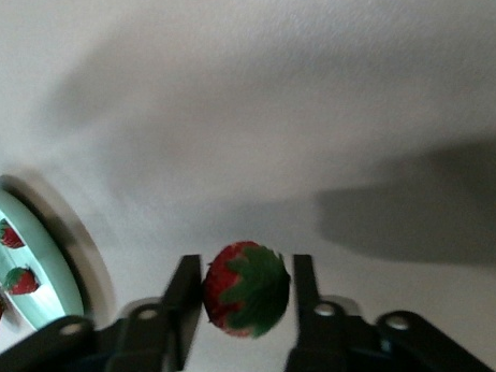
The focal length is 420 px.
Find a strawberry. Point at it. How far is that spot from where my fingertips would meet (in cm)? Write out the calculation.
Where the fingertips would meet: at (245, 279), depth: about 16.4 cm
Strawberry: at (244, 290), depth: about 13.6 cm
Ahead = object depth - fingertip depth = 13.6 - 16.4 = -2.8 cm
Right of the fingertips: about 0.1 cm
Down from the fingertips: about -0.6 cm
Distance = sqrt(ahead^2 + right^2 + down^2) = sqrt((-2.8)^2 + 0.1^2 + (-0.6)^2) = 2.9 cm
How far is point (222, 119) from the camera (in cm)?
19.6
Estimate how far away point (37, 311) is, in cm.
45.1
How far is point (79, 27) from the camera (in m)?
0.24
